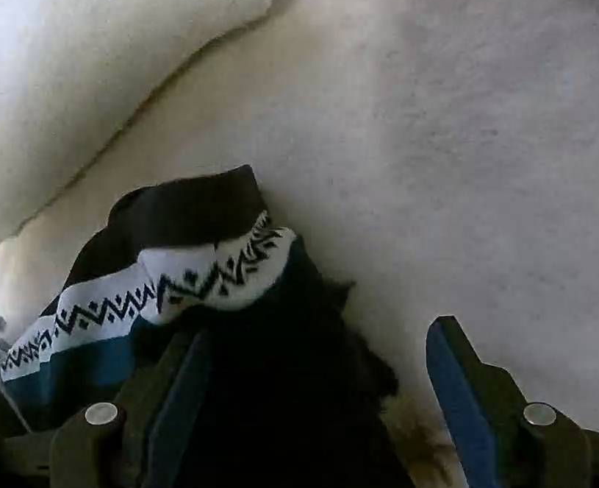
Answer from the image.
Input: Say the depth of the spot at pixel column 469, row 417. Report lengths in inches.
Output: 3.1 inches
Input: Straight-line distance, the spot at pixel column 182, row 393 to the spot at pixel column 485, row 461 (inches)?
Output: 2.4 inches
Input: Please tell me the depth of the spot at pixel column 485, row 461 as seen from the camera. Report lengths in inches.
Output: 2.7 inches
Input: How far are the spot at pixel column 507, row 400 and the spot at pixel column 569, row 430 from each other (inches)?
Output: 0.6 inches
Input: Is the spot at pixel column 182, row 393 in front of the spot at pixel column 569, row 430, as seen from the camera? Answer yes or no.
Output: no
Input: For this image, is the spot at pixel column 507, row 400 less than 2 inches away from the camera? Answer yes or no.
Output: no
